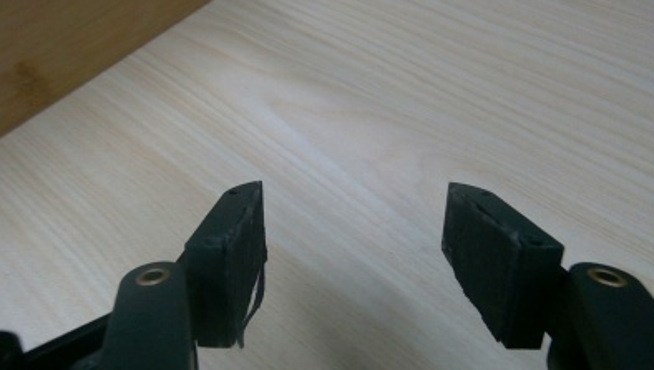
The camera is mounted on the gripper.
**Question:** Order the spot at pixel (83, 208) and the spot at pixel (110, 115) by distance to the camera: which is closest?
**Answer:** spot at pixel (83, 208)

**Question:** The tea box at (62, 42) — depth? Give it in cm. Number only.
**Answer:** 16.1

**Question:** In this photo, does the spot at pixel (452, 213) lie less than 20 centimeters from the point the shot was taken from?
**Answer:** yep

**Question:** Compare the depth of the spot at pixel (522, 314) and the spot at pixel (515, 2). Which is farther?
**Answer:** spot at pixel (515, 2)

**Question:** At what distance from the camera does the spot at pixel (571, 326) appear? Give it in cm. Number only.
**Answer:** 6.2

**Question:** how far away is the tea box at (62, 42) from the spot at pixel (515, 2)
Give it in cm. Number only.
**Answer:** 24.7

